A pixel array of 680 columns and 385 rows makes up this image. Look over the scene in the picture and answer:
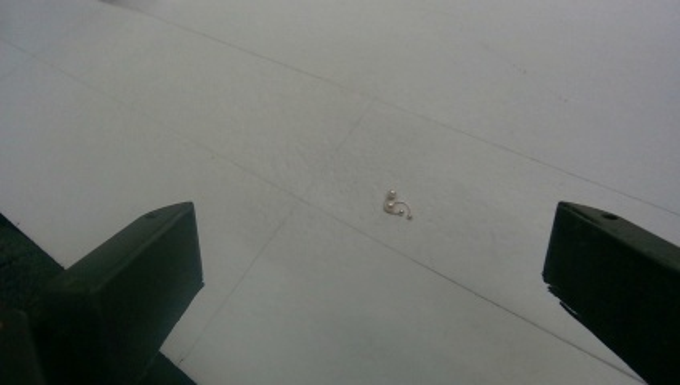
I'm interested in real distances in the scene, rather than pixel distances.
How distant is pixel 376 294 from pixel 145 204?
0.158 meters

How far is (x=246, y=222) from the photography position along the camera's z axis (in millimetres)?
210

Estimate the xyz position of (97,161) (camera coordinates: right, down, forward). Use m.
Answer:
(-0.173, -0.022, 0.247)

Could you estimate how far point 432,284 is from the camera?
18.0 cm

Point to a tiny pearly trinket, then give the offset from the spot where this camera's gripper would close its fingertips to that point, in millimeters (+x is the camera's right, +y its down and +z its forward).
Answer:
[395, 206], offset (24, 2, 92)

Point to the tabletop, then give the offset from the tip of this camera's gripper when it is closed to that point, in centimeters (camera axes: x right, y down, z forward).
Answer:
[401,97], offset (3.5, -7.3, 13.2)

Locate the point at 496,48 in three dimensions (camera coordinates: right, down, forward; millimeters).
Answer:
(117, -107, 258)

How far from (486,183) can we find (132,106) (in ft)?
0.866

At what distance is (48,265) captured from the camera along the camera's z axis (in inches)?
8.18

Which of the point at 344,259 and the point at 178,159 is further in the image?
the point at 178,159

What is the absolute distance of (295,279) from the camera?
0.624 feet

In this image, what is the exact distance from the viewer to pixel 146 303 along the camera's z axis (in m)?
0.069

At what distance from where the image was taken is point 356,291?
0.183 metres

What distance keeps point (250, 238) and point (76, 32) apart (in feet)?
0.963

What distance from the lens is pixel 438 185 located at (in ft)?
0.681

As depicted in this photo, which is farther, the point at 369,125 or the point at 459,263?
the point at 369,125

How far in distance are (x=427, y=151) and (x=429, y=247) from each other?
0.209 feet

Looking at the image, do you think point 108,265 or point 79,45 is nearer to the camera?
point 108,265

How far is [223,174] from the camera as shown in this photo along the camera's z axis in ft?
0.752
